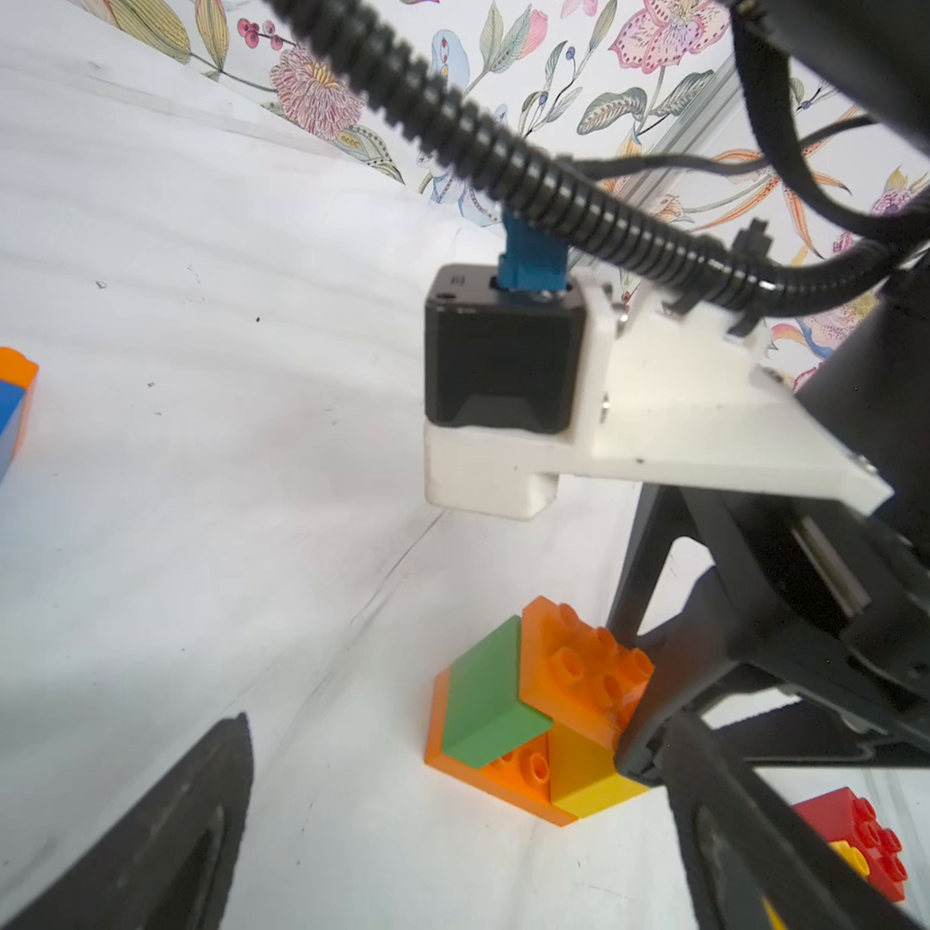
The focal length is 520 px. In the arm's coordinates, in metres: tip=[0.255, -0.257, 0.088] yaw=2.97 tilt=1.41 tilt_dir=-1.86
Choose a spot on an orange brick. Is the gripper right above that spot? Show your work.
Orange brick: pixel (584, 680)
Spot straight below the gripper: (277, 868)
Gap right in the picture ≈ 0.054 m
Gap up in the picture ≈ 0.037 m
Picture right, in the arm's axes = (cos(yaw), sin(yaw)) = (cos(2.97), sin(2.97)) = (-0.985, 0.171)
Picture up, in the arm's axes = (-sin(yaw), cos(yaw)) = (-0.171, -0.985)
Move = gap right × picture right + gap up × picture up = 0.054 × (-0.985, 0.171) + 0.037 × (-0.171, -0.985) = (-0.060, -0.027) m
Goal = tip + move = (0.255, -0.257) + (-0.060, -0.027) = (0.195, -0.284) m
Distance to move = √((-0.060)² + (-0.027)²) = 0.066 m
Lined up (within 0.02 m)? 0.066 ≥ 0.02, so no
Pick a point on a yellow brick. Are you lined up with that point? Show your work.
Yellow brick: pixel (589, 786)
Spot straight below the gripper: (277, 868)
Gap right in the picture ≈ 0.084 m
Gap up in the picture ≈ 0.027 m
Picture right, in the arm's axes = (cos(yaw), sin(yaw)) = (cos(2.97), sin(2.97)) = (-0.985, 0.171)
Picture up, in the arm's axes = (-sin(yaw), cos(yaw)) = (-0.171, -0.985)
Move = gap right × picture right + gap up × picture up = 0.084 × (-0.985, 0.171) + 0.027 × (-0.171, -0.985) = (-0.087, -0.012) m
Goal = tip + move = (0.255, -0.257) + (-0.087, -0.012) = (0.168, -0.269) m
Distance to move = √((-0.087)² + (-0.012)²) = 0.088 m
Lined up (within 0.02 m)? 0.088 ≥ 0.02, so no
